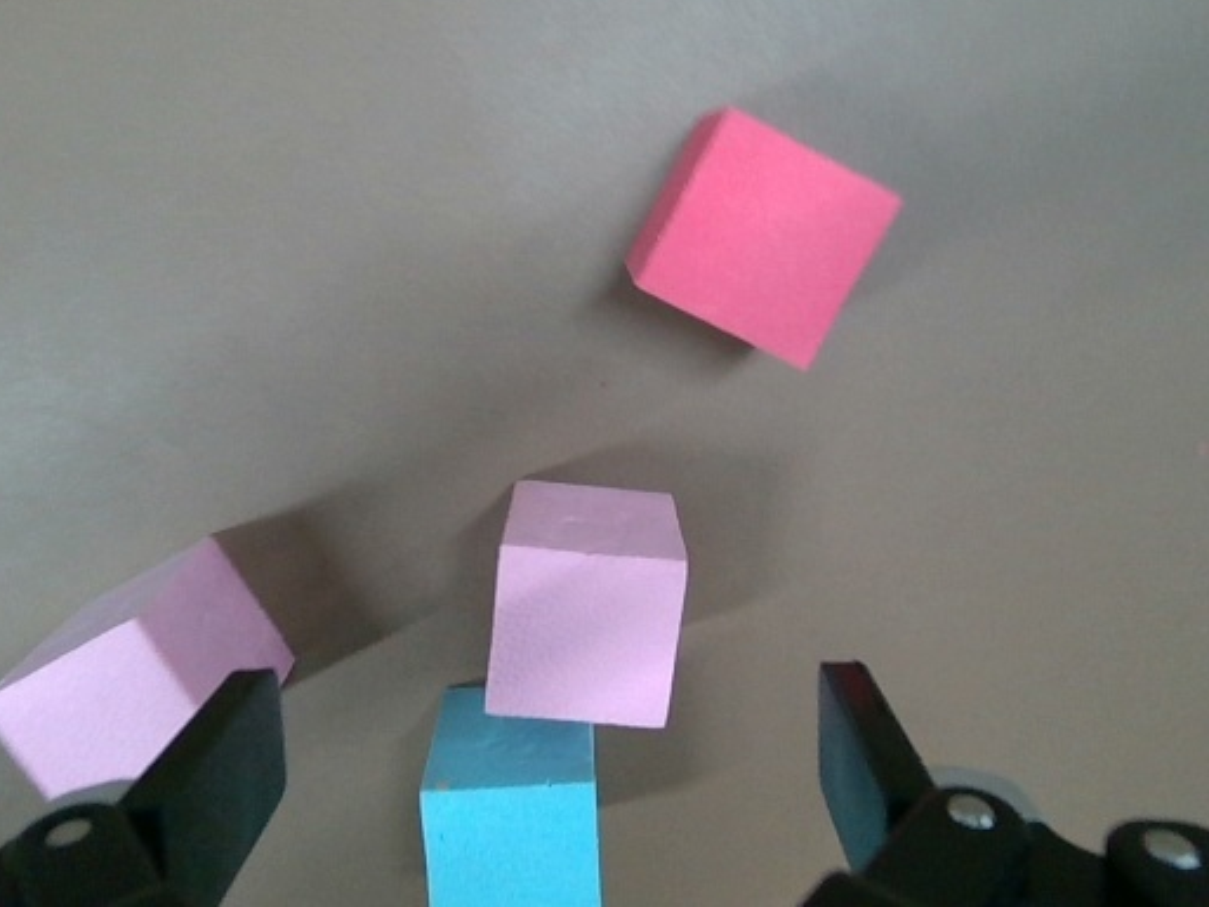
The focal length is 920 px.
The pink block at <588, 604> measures 5.9 centimetres across.
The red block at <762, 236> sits 27.0 centimetres from the camera.
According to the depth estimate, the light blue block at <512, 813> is 30.3 centimetres from the camera.
